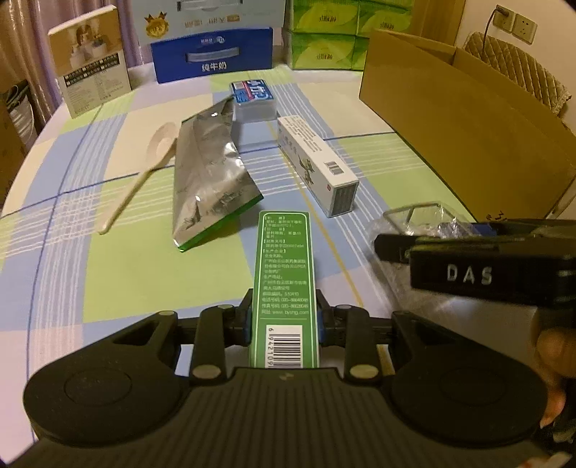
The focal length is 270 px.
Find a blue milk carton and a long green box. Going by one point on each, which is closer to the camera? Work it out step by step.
Blue milk carton: at (212, 54), depth ≈ 40.2 cm
Long green box: at (284, 274), depth ≈ 12.0 cm
Comparison: 12.0 < 40.2
Answer: long green box
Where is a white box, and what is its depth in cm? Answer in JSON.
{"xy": [317, 166], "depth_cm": 22.5}
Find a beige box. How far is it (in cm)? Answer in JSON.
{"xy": [90, 61], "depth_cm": 29.8}
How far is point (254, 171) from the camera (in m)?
0.272
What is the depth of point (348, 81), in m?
0.439
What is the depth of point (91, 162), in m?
0.275
